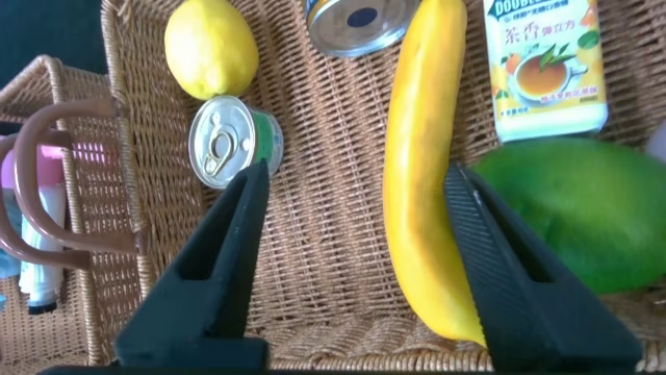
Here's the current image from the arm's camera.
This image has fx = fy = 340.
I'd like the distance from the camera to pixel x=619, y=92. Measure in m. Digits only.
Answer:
0.168
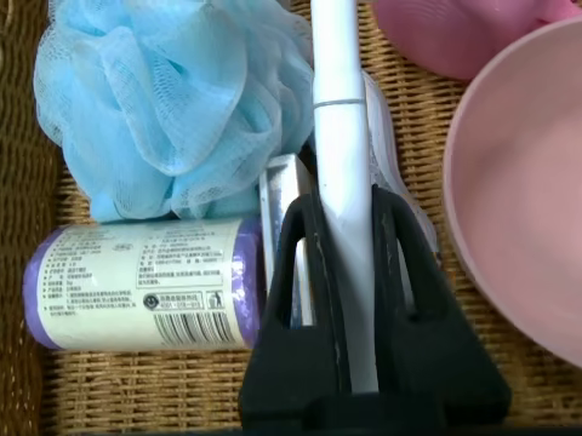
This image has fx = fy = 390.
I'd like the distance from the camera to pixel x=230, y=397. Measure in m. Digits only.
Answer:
0.223
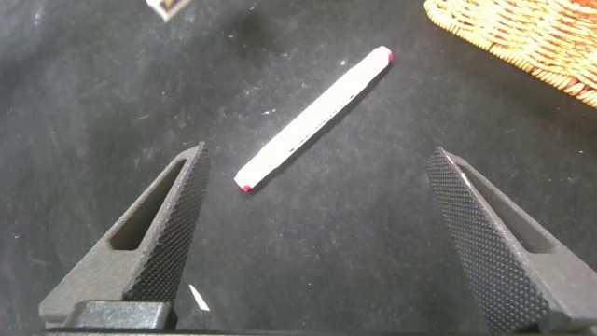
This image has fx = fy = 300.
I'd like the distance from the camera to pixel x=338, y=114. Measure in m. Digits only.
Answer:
0.229
